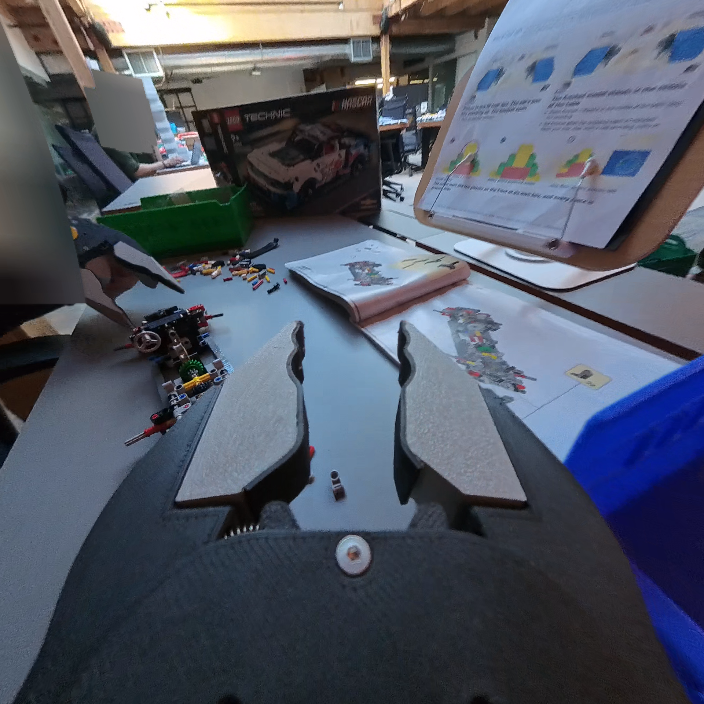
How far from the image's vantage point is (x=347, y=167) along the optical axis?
766mm

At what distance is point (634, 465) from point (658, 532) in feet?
0.169

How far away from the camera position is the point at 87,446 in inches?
10.38

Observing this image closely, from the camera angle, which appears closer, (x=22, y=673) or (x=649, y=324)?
(x=22, y=673)

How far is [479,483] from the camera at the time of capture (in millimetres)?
65

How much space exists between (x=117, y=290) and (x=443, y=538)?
56.9cm

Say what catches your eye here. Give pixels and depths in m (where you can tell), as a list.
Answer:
- toy box [297,152]: 0.759 m
- paper stand [564,125]: 0.336 m
- chassis [175,350]
- blue bin [647,476]: 0.175 m
- open instruction booklet [400,282]: 0.393 m
- green bin [179,224]: 0.625 m

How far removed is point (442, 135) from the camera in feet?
1.537

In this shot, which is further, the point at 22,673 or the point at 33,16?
the point at 33,16

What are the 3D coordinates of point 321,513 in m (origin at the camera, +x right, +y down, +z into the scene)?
(-0.020, 0.108, 0.197)

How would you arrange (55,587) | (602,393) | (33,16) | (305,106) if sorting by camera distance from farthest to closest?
1. (33,16)
2. (305,106)
3. (602,393)
4. (55,587)

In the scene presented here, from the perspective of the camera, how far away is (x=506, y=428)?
7.9 cm

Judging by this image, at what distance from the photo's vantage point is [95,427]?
0.281 meters

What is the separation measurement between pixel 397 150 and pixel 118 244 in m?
3.964

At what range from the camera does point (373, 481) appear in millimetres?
211

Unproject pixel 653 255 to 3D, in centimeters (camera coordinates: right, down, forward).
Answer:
(140.2, -45.0, 137.2)

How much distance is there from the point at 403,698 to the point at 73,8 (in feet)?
27.304

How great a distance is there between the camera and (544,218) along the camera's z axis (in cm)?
34.3
